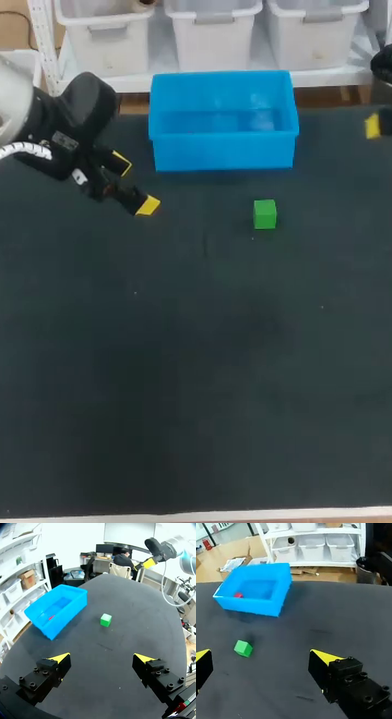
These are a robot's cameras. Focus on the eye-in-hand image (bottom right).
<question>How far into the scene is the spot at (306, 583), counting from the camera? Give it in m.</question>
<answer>0.429 m.</answer>
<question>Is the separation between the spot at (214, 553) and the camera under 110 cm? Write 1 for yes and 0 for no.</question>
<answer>0</answer>
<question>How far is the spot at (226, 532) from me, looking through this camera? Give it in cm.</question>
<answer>280.6 cm.</answer>
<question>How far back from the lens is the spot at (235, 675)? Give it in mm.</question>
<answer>293 mm.</answer>
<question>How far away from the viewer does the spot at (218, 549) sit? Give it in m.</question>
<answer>2.804 m.</answer>
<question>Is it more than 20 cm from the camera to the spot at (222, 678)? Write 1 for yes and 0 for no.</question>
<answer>1</answer>
